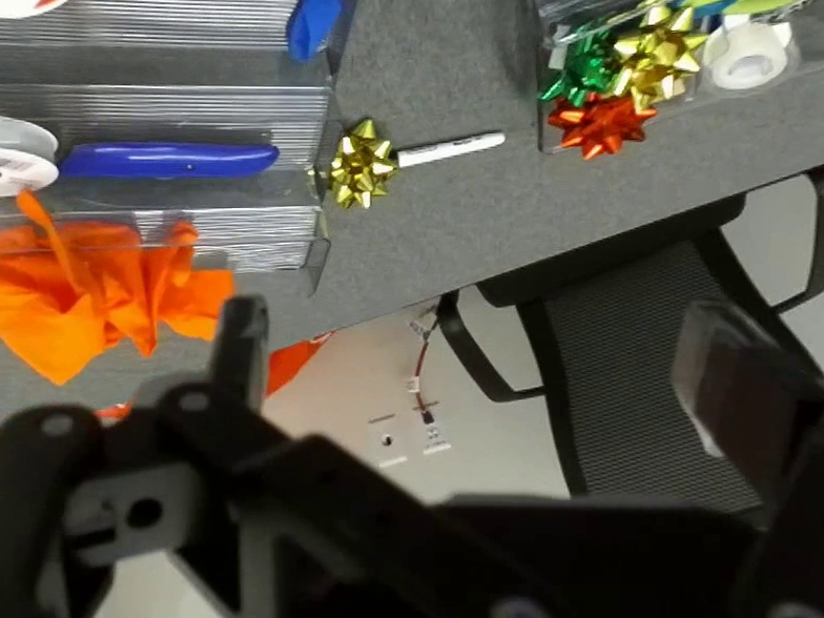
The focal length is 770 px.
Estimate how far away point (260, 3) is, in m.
0.468
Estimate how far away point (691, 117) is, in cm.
64.3
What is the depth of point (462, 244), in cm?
75.0
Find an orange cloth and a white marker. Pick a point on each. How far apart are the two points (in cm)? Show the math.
Orange cloth: pixel (80, 293), depth: about 47.0 cm
White marker: pixel (451, 148), depth: about 61.3 cm
Gap in the image plane: about 26.9 cm
Depth gap = 61.3 - 47.0 = 14.3 cm
Straight-line distance = sqrt(gap in the image plane^2 + depth gap^2) = sqrt(26.9^2 + 14.3^2) = 30.5 cm
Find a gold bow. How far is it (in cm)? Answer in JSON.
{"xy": [364, 164], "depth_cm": 58.5}
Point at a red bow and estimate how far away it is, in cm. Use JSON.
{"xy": [601, 123], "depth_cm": 53.0}
